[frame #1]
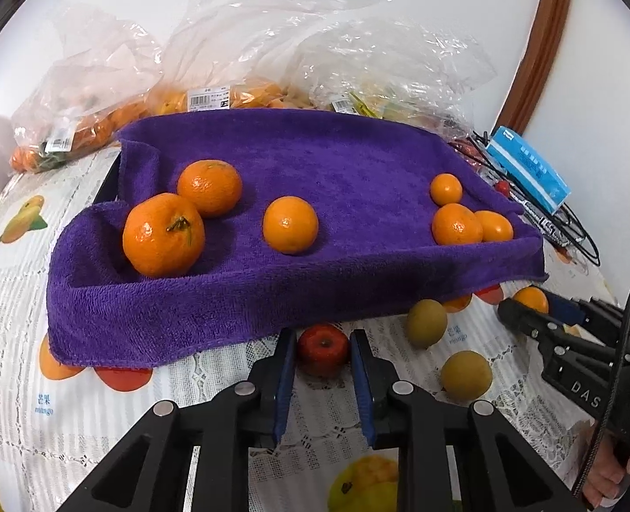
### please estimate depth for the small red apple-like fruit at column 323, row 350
4.2in

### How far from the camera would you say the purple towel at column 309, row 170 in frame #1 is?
8.9in

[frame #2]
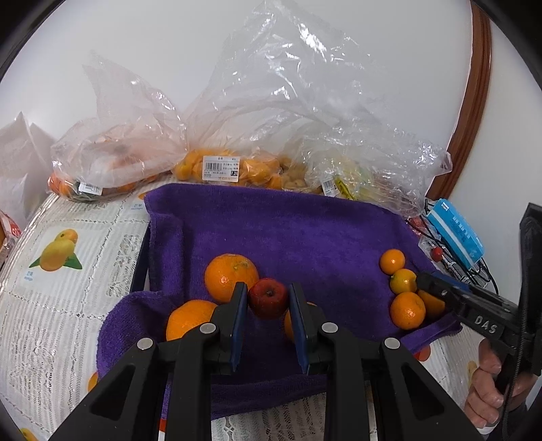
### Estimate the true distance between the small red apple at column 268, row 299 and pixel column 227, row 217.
5.6in

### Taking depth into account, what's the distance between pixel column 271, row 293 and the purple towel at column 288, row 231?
5.6in

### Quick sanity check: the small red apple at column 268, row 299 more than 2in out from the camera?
yes

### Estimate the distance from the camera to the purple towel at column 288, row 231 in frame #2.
9.7in

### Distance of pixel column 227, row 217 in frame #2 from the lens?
9.2in

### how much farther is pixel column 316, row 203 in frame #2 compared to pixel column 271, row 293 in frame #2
5.9in

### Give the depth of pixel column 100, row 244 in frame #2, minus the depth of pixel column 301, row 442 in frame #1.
3.0in

